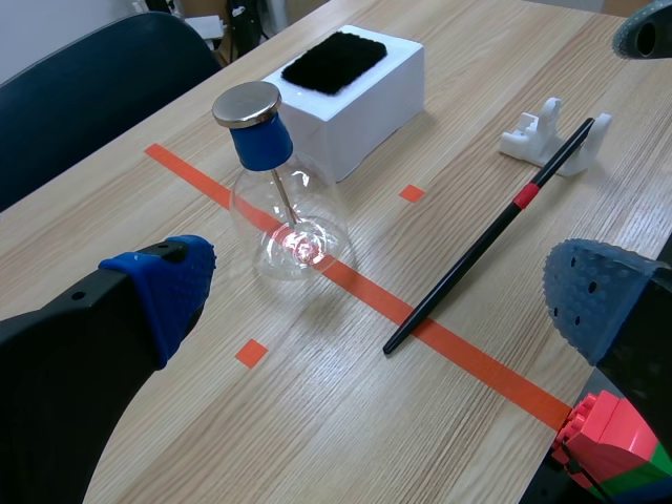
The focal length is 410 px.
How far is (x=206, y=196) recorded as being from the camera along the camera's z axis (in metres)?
0.455

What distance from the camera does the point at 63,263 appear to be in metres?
0.425

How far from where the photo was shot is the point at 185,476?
28.3cm

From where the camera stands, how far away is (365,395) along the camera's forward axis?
0.980 ft

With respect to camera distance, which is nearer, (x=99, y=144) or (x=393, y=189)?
(x=393, y=189)

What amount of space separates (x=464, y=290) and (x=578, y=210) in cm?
13.7

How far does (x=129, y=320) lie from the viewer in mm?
82

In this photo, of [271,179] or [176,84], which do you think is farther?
[176,84]

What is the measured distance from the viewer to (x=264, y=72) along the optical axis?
60.0 cm

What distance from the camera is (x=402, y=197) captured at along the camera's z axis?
1.350ft

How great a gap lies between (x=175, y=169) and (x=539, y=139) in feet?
1.313

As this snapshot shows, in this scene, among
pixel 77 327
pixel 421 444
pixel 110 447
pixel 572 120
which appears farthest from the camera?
pixel 572 120

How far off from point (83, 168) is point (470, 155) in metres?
0.473

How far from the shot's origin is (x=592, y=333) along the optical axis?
3.59 inches

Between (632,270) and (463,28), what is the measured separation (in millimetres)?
630

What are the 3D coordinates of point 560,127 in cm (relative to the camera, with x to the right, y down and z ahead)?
(23.7, -14.2, 44.0)

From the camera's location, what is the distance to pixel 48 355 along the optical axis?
63mm

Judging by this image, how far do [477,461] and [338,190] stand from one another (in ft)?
0.909

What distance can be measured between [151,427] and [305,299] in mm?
152

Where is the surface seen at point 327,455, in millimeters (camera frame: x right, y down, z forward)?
(-9, 133, 278)

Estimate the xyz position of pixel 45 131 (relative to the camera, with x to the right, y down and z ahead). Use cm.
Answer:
(-40.0, -17.4, 55.6)

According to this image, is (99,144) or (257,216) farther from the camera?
(99,144)

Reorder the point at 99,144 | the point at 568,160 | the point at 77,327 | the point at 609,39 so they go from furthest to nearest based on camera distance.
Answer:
the point at 99,144
the point at 609,39
the point at 568,160
the point at 77,327
